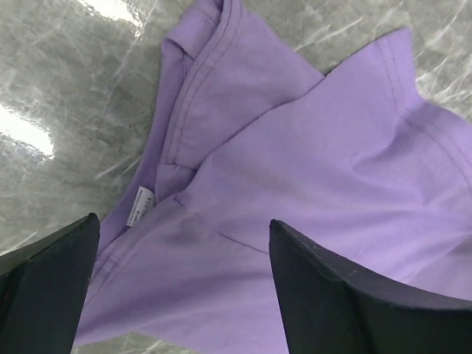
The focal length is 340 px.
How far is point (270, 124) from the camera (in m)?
0.208
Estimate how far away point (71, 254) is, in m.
0.118
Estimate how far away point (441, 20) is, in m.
0.215
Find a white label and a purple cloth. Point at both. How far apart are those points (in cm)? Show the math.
White label: pixel (144, 201), depth: about 21.0 cm
Purple cloth: pixel (343, 155), depth: about 23.3 cm
Offset in the image plane: about 13.8 cm
Depth offset = 23.3 - 21.0 = 2.3 cm
Straight-line distance = sqrt(offset in the image plane^2 + depth offset^2) = sqrt(13.8^2 + 2.3^2) = 14.0 cm
